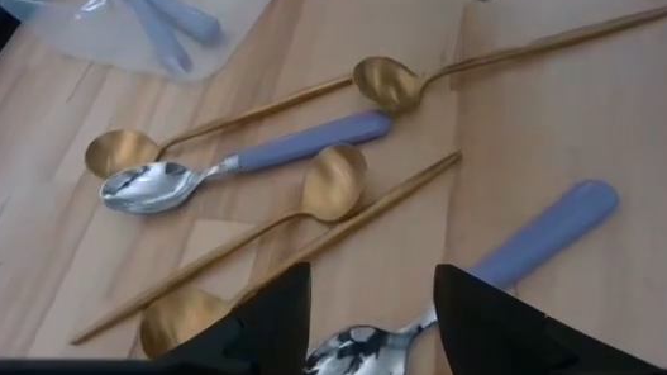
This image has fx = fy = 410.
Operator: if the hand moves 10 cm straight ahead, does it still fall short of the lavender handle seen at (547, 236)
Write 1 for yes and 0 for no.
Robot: 0
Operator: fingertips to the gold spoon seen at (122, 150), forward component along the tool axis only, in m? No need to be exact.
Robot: 0.15
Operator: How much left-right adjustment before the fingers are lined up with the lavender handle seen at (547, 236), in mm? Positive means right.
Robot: 81
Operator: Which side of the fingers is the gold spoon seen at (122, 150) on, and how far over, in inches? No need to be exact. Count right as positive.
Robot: -6
